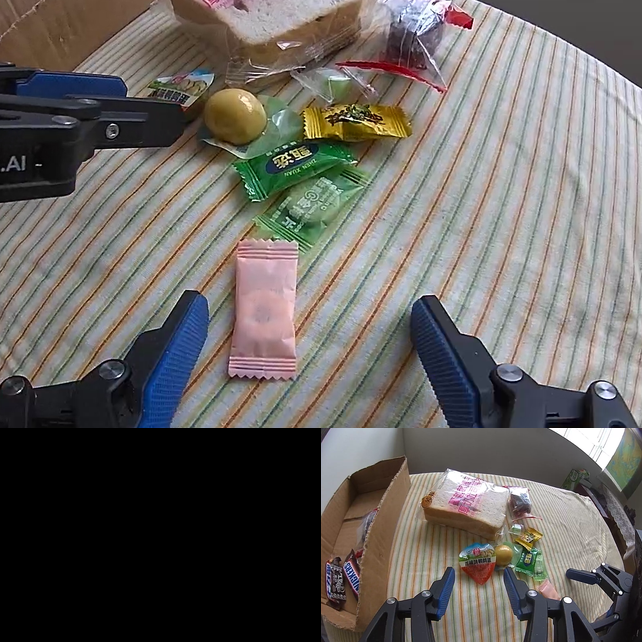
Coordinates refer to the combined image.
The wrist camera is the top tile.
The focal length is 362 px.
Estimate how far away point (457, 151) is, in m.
0.155
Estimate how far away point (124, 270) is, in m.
0.130
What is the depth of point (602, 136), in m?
0.158
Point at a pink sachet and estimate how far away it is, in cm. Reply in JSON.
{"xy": [264, 311], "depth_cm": 11.8}
